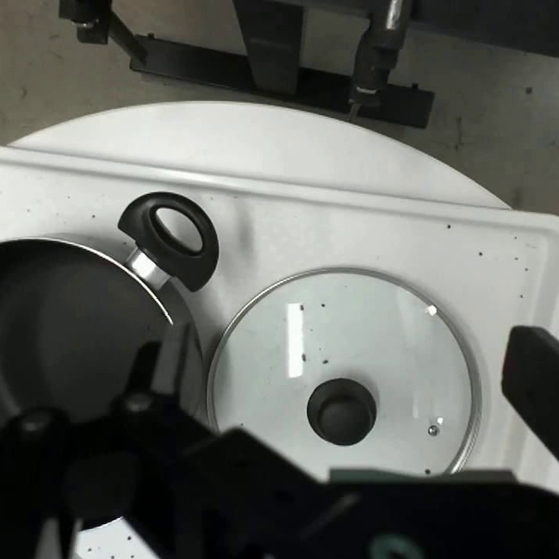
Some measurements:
sensor-to-pot at (32, 321) distance (inches) ... 22.4
the dark knob at (340, 402) est. width (inches) ... 2.2
camera range to the dark knob at (340, 402) (inches) ... 18.5
